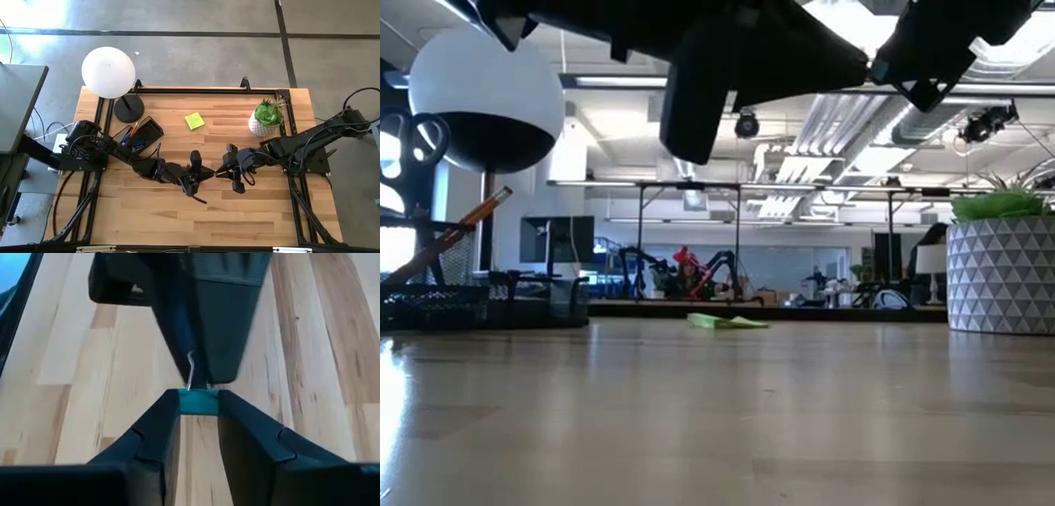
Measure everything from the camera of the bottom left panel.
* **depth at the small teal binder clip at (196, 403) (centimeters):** 10
